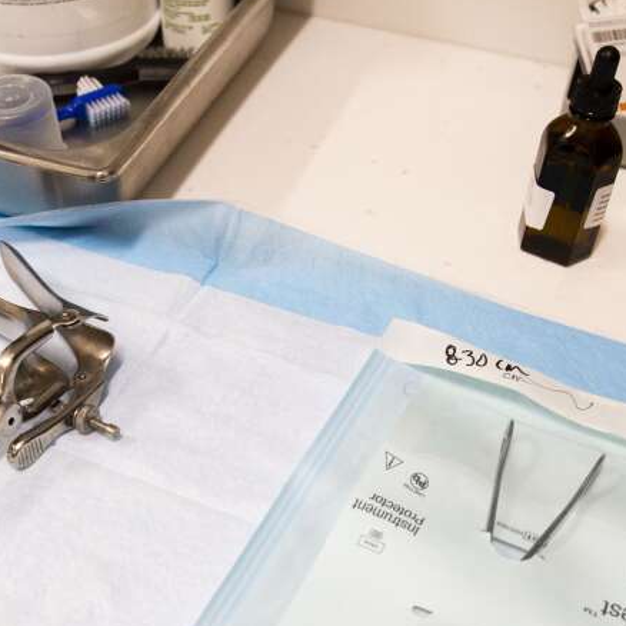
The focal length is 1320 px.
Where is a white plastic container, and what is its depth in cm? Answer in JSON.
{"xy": [15, 112], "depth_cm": 69.0}
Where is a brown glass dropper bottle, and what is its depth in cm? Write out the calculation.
Location: (576, 169)
Edges: (550, 259), (609, 47)
Size in pixels = sqrt((609 - 550)^2 + (259 - 47)^2) = 220 px
Actual size: about 10.6 cm
Depth = focal length * actual size / size in pixels = 1320 * 10.6 / 220 = 63.6 cm
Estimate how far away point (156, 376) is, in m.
0.617
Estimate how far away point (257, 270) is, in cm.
66.8
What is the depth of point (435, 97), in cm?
77.6
